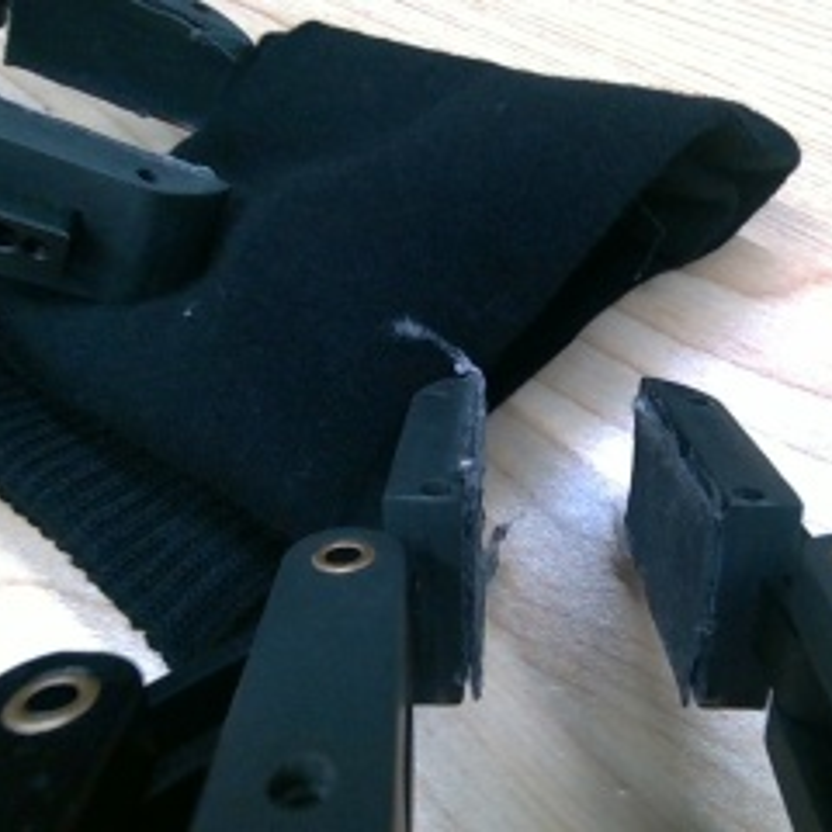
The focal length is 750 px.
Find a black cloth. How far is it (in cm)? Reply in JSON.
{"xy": [466, 192], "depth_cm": 9.7}
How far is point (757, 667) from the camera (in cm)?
7.6
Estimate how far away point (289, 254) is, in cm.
10.7
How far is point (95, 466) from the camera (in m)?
0.100
